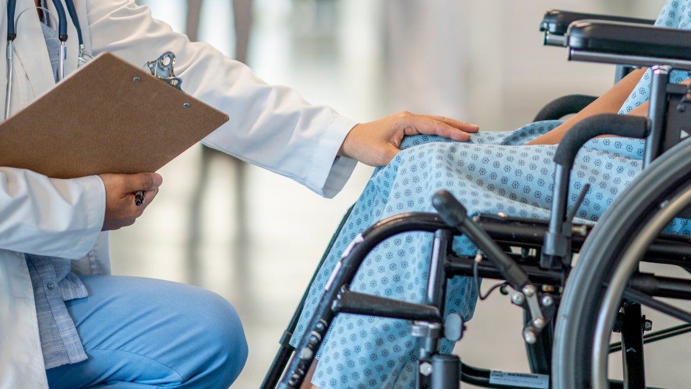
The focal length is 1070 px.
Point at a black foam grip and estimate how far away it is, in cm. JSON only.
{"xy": [597, 130], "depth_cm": 117.3}
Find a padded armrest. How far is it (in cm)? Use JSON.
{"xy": [567, 18], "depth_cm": 164.1}
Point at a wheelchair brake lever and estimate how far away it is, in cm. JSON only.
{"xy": [479, 238], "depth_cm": 116.8}
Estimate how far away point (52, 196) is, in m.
1.416
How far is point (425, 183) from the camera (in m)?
1.316
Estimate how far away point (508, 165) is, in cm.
132.5
